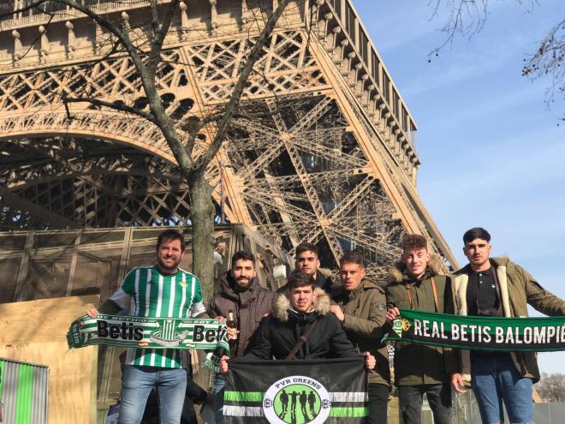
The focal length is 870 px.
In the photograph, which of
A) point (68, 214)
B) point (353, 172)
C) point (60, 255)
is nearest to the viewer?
point (60, 255)

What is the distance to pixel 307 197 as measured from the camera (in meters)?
27.6

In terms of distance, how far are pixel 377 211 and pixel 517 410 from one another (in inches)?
829

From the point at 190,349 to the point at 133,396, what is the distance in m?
0.59

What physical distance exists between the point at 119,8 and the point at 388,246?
14.4 m

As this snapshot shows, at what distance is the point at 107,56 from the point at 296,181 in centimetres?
1717

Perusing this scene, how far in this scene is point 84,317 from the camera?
684cm

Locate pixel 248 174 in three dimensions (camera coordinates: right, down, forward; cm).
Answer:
(-108, -120, 2773)

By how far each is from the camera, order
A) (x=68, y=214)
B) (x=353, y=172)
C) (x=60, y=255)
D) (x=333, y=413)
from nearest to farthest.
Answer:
(x=333, y=413) → (x=60, y=255) → (x=353, y=172) → (x=68, y=214)

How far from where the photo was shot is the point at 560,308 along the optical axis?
6.64 m

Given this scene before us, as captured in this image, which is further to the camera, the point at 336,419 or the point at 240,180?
the point at 240,180

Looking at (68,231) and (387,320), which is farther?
(68,231)

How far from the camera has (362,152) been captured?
27594 millimetres

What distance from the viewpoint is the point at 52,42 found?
34844 mm

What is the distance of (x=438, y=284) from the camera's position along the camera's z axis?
7.04 metres

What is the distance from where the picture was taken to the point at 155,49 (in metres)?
10.6

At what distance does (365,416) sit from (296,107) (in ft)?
72.6

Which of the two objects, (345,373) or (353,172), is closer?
(345,373)

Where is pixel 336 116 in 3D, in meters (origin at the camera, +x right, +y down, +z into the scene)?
(1.79, -3.12, 28.55)

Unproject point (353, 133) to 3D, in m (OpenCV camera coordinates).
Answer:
(2.25, -2.48, 27.41)

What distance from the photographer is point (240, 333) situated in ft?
23.5

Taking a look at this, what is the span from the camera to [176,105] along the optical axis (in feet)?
96.1

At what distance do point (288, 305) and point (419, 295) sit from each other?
3.89ft
